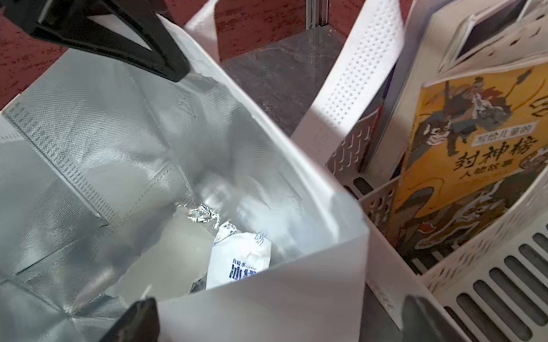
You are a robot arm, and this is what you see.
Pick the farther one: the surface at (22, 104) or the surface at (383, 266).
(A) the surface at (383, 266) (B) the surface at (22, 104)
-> (A) the surface at (383, 266)
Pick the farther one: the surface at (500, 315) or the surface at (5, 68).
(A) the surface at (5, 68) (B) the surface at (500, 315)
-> (A) the surface at (5, 68)
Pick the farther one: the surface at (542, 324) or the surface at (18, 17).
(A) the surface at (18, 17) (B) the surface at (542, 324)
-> (B) the surface at (542, 324)
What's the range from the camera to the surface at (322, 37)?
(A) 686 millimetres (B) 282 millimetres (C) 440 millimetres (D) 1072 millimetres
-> (A) 686 millimetres
